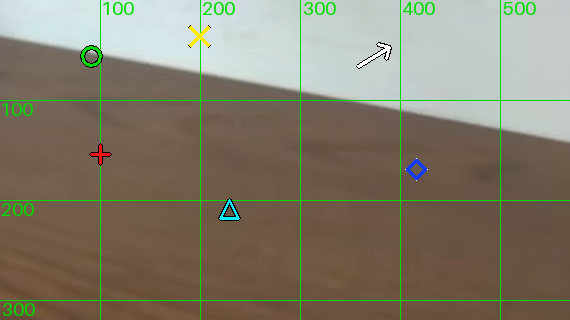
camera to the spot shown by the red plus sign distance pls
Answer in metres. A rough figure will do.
0.52 m.
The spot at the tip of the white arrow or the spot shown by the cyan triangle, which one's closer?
The spot shown by the cyan triangle.
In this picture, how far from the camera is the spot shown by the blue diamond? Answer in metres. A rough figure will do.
0.53 m.
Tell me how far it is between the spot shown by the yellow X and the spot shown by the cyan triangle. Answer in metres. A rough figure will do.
0.24 m.
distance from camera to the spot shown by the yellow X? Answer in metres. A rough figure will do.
0.66 m.
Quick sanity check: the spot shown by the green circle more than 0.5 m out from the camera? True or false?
True.
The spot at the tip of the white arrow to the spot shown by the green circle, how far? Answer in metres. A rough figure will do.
0.29 m.
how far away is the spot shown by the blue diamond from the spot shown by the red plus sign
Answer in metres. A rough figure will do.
0.24 m.
